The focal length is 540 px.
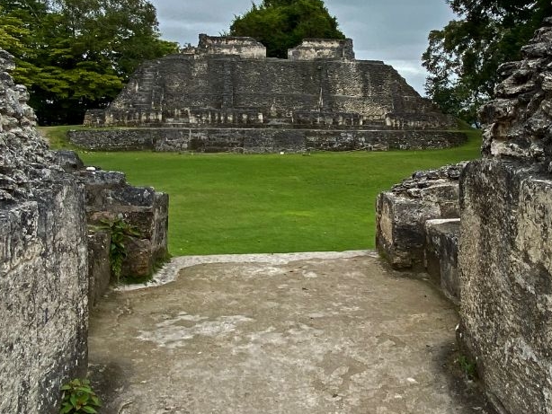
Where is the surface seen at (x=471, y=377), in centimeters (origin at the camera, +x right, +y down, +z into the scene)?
(116, 100, 311)

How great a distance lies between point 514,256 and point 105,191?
14.9 feet

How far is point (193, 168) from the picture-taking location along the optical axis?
15345 mm

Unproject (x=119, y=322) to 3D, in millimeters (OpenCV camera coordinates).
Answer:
(-1128, 840, 4289)

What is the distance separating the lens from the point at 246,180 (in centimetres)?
1287

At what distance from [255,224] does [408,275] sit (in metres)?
3.26

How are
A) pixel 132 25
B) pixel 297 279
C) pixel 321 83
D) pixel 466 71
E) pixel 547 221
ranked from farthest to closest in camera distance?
pixel 132 25 > pixel 321 83 > pixel 466 71 > pixel 297 279 > pixel 547 221

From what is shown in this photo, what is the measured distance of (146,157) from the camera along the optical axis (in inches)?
752

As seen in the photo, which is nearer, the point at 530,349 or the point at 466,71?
the point at 530,349

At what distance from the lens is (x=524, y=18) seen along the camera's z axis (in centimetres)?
1598

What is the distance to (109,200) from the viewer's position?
582 centimetres

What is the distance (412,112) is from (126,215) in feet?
83.7

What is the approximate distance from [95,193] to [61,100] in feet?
98.6

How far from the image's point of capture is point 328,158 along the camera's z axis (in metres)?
18.1

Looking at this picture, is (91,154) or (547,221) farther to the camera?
(91,154)

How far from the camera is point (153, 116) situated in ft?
88.0

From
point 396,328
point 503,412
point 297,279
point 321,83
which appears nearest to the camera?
point 503,412

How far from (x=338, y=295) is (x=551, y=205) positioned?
2.76 metres

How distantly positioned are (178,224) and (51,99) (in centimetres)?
2868

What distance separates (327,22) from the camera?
47282 mm

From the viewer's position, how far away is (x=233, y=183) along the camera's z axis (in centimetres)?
1237

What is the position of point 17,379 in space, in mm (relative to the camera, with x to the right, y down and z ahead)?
(-1047, 702, 2479)

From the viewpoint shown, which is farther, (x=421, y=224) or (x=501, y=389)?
(x=421, y=224)
